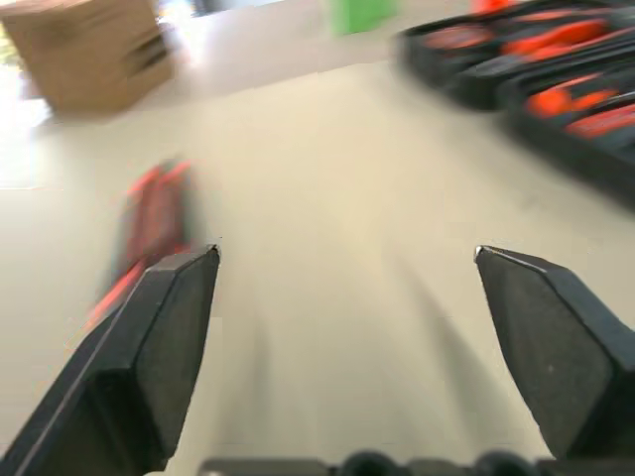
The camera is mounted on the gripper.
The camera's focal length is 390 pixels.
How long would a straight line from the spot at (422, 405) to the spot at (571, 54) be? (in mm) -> 255 mm
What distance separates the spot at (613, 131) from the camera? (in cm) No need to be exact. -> 19 cm
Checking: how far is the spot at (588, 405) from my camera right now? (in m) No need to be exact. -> 0.06 m
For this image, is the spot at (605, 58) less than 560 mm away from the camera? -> yes
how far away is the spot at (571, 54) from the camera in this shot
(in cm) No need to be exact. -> 25 cm
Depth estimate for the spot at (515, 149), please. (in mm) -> 215 mm
